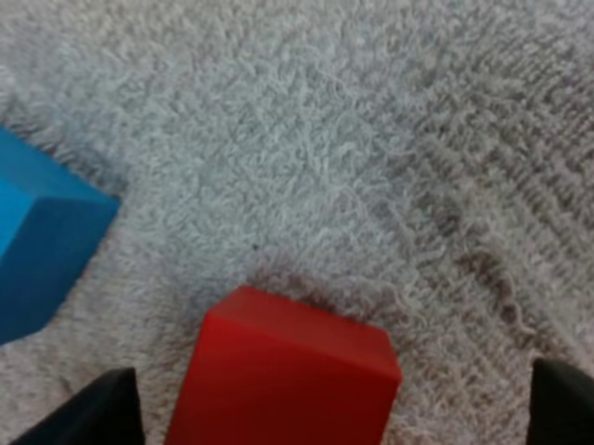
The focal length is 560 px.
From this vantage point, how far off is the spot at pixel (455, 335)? 13.7 cm
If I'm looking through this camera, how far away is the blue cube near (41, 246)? 11.4 cm
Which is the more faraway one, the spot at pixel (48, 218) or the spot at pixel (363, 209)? The spot at pixel (363, 209)
